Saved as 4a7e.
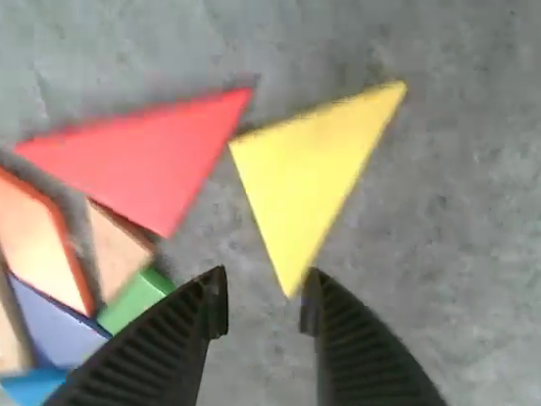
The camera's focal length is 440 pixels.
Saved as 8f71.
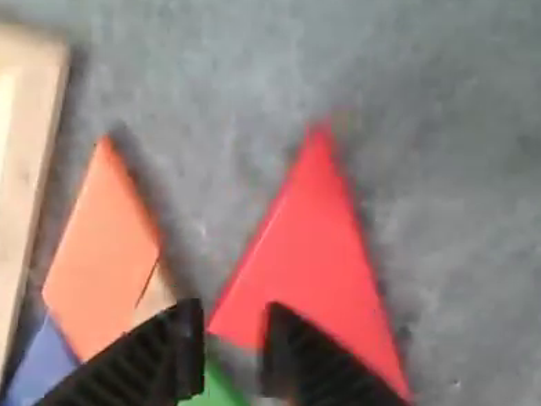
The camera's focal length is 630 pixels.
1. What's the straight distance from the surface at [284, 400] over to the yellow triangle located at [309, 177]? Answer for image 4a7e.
about 11.2 cm
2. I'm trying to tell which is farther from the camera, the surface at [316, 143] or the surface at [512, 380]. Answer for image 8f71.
the surface at [512, 380]
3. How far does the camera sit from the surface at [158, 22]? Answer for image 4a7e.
about 16.1 cm
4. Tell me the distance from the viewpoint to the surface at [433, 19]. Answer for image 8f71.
about 15.2 cm
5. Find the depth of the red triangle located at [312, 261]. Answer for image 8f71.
about 17.0 cm
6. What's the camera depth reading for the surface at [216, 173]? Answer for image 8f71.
about 16.5 cm
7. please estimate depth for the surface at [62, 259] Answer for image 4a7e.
about 18.1 cm
